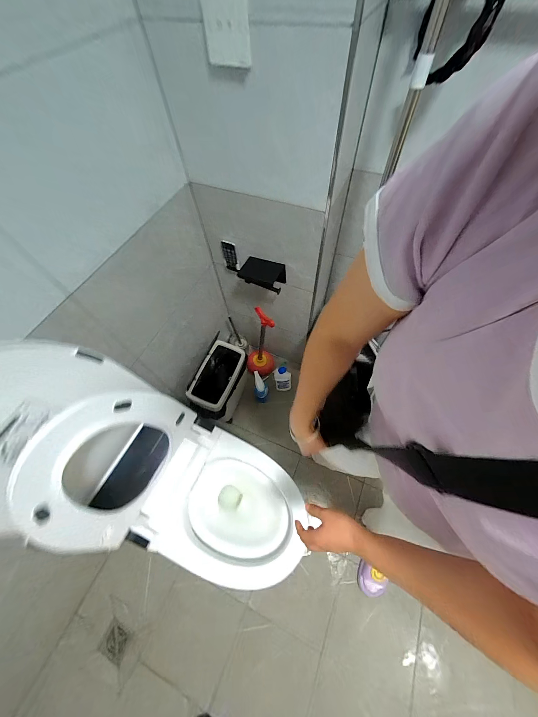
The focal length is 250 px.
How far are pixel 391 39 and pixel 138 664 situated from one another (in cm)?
203.7

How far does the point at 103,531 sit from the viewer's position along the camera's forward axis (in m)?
0.608

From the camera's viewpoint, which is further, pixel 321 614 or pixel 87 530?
pixel 321 614

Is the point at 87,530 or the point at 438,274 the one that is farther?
the point at 87,530

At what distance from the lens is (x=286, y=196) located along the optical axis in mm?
1007

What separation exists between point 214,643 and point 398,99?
73.00 inches

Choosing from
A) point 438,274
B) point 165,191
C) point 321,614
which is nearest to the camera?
point 438,274

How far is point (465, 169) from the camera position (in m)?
0.149

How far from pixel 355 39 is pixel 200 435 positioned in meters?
0.987

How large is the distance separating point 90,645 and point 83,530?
92.4 cm

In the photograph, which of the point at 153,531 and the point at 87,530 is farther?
the point at 153,531

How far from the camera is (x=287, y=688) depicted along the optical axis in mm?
900

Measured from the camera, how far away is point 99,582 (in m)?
1.044

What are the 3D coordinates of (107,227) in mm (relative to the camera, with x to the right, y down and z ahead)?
(-403, -329, 632)

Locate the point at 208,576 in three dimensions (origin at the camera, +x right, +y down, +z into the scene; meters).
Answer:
(-0.176, 0.633, 0.733)

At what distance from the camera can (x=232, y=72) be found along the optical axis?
1.653 ft

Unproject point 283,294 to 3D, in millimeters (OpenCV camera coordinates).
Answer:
(57, -254, 1005)

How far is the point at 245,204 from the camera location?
0.736 metres

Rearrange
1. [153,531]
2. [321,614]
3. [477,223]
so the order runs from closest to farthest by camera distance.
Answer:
[477,223] → [153,531] → [321,614]

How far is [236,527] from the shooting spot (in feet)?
2.893

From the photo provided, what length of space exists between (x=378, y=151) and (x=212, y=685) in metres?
1.890

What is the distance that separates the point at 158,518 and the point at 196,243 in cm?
92.3

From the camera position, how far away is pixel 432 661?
928 millimetres
